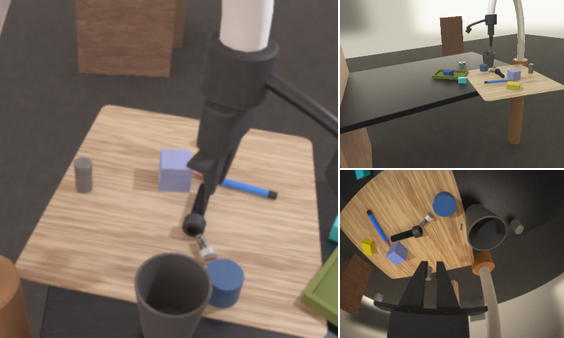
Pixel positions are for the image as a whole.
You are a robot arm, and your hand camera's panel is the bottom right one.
**If you measured straight from the cylinder at (444, 204) to the cup at (483, 229) with a ruler, what would you get?
(a) 113 millimetres
(b) 184 millimetres**
a

**Please report the distance between the lens and the cube at (397, 253).
(a) 258 millimetres
(b) 427 millimetres**
a

**Depth ordering question: the marker at (377, 226) in front of the cylinder at (444, 204) relative to the camera?
(a) No
(b) Yes**
a

**Tell me the distance from the camera to point (427, 245).
(a) 304 millimetres
(b) 169 millimetres
(c) 94 millimetres
(d) 547 millimetres**
a

**Tell me how far into the scene the cup at (483, 229) sits, measured from the camera.
(a) 480 millimetres
(b) 236 millimetres
(c) 116 millimetres
(d) 57 millimetres**
b

